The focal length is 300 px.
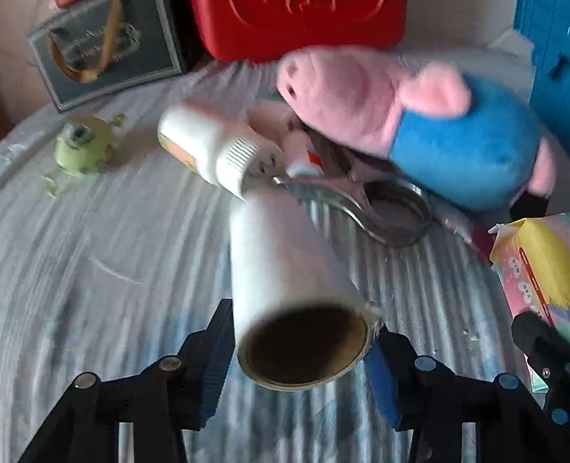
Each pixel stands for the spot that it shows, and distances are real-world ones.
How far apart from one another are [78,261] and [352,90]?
238 mm

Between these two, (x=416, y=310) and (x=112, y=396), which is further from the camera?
(x=416, y=310)

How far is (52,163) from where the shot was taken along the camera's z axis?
29.8cm

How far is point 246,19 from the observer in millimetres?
303

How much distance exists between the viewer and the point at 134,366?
0.15 meters

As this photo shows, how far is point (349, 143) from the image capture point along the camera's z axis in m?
0.19

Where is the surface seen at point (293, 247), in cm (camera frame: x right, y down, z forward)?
(0.3, 0.6, 11.1)

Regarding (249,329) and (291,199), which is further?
(291,199)

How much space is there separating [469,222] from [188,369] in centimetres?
19.4

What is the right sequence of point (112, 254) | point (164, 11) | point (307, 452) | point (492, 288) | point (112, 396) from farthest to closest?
point (164, 11) → point (112, 254) → point (492, 288) → point (307, 452) → point (112, 396)

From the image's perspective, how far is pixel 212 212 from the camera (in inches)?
8.44

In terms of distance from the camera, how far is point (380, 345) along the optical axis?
0.09 m

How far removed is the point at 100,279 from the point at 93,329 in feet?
0.13

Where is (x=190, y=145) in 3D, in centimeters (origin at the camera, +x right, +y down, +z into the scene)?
(-6.9, -6.3, 20.2)

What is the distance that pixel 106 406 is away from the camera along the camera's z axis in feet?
0.20

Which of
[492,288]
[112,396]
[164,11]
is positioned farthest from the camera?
[164,11]

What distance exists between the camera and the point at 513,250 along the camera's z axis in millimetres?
114

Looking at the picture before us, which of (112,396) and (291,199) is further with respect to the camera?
(291,199)

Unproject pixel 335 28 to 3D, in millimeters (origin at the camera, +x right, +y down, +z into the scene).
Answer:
(66, -272, 325)

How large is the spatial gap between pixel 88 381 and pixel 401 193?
202mm

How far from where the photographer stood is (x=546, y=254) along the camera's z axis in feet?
0.30

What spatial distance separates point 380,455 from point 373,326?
0.279 feet

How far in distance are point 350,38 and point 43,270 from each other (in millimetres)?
453
